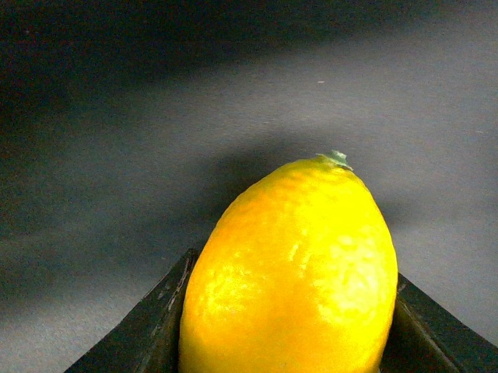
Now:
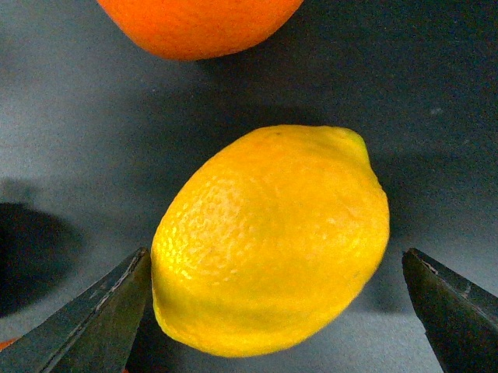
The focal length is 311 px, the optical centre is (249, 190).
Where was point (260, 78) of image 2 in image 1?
out of view
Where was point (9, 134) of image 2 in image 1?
out of view
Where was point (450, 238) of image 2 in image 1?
[48, 143]
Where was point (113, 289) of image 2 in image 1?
on the gripper
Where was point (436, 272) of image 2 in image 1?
on the gripper
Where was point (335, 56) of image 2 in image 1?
out of view
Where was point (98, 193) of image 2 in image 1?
out of view
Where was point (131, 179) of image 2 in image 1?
out of view
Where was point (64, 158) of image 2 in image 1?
out of view
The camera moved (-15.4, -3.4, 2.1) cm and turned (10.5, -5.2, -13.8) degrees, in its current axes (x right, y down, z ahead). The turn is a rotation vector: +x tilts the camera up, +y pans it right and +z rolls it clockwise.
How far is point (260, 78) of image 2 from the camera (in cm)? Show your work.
Match in image 1: out of view, so can't triangulate
Estimated depth ≈ 14.0 cm
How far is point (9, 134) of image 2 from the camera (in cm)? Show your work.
Match in image 1: out of view, so can't triangulate
Estimated depth ≈ 15.8 cm
